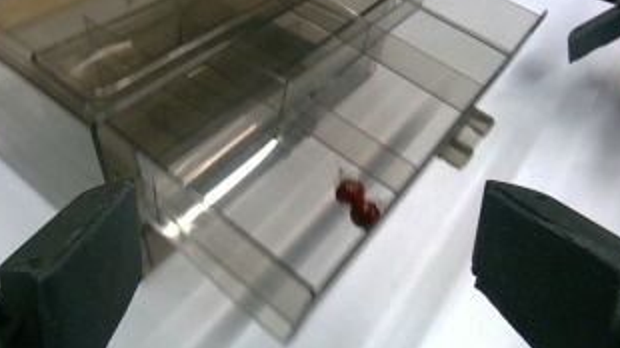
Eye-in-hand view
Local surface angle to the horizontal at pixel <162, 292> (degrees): 0
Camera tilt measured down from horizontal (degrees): 49
